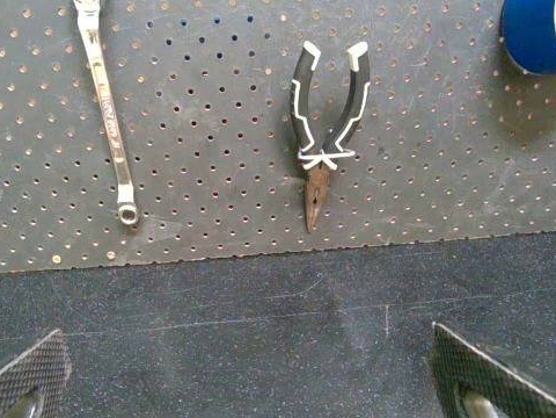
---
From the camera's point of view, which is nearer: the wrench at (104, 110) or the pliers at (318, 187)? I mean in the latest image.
Closer: the wrench
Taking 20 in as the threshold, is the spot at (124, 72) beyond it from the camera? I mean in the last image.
No
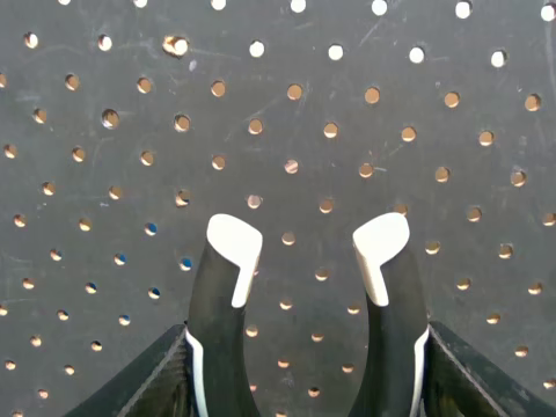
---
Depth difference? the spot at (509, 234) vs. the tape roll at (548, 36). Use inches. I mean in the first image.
I'd say 4.4 in.
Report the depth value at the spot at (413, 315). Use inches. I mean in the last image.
The camera is 3.2 in from the spot at (413, 315).
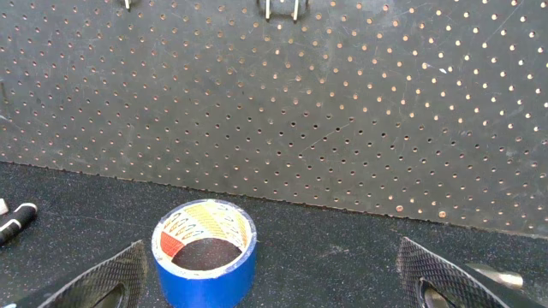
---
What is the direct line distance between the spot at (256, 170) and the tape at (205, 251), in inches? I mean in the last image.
Just about 4.5 in.
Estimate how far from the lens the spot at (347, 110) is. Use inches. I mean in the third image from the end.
Roughly 11.9 in.
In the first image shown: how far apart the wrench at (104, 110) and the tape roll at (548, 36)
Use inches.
My estimate is 13.1 in.
